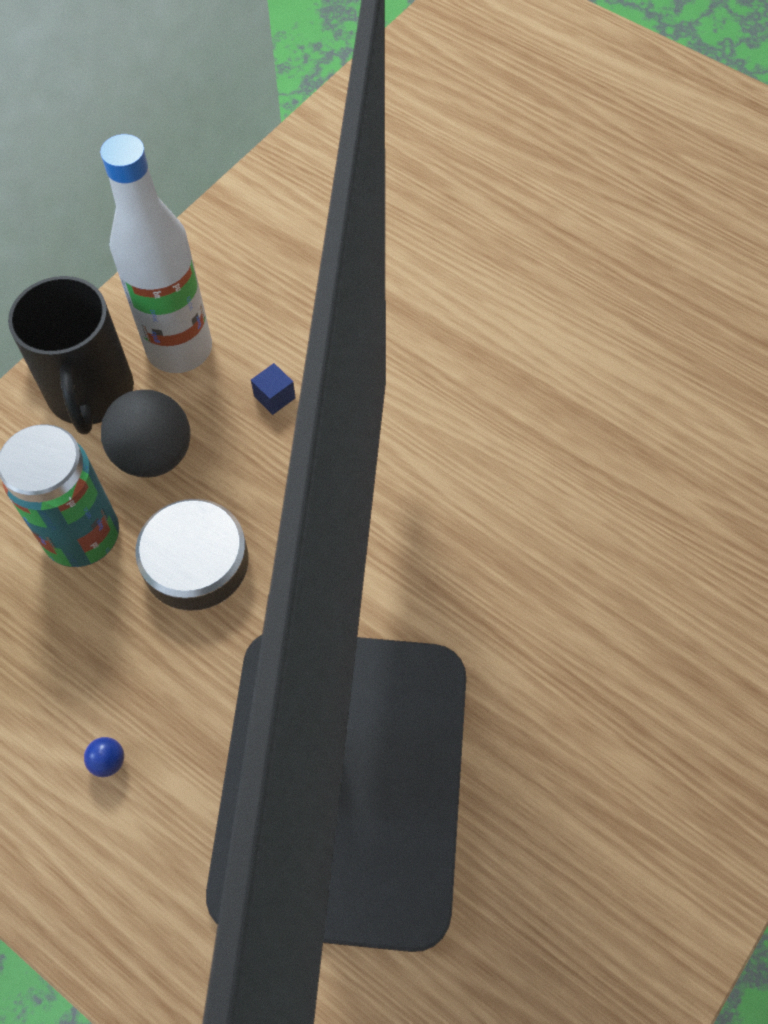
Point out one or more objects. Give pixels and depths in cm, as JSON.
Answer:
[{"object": "bottle", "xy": [154, 263], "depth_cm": 82.5}, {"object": "ball", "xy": [104, 757], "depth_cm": 76.5}]

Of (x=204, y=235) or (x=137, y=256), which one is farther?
(x=204, y=235)

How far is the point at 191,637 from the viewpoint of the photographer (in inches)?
32.92

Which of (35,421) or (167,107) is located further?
(167,107)

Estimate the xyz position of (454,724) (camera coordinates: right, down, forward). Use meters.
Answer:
(0.052, 0.157, 0.793)

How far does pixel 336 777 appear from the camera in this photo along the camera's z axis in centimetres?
65.4

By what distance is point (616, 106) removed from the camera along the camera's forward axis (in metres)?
1.10

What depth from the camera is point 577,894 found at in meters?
0.75

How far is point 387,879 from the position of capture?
2.439ft

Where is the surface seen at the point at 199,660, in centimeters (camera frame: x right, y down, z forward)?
(-14.2, 11.4, 82.7)

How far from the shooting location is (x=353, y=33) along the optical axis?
2.39m

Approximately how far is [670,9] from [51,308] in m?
2.03

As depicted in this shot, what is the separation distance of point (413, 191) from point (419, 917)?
0.67 m

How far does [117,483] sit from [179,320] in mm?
145

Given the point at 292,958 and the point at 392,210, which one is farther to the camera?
the point at 392,210

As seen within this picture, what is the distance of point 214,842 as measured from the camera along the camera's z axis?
757 millimetres

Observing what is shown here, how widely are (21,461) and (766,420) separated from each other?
0.61 metres

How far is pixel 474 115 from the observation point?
109.4 cm
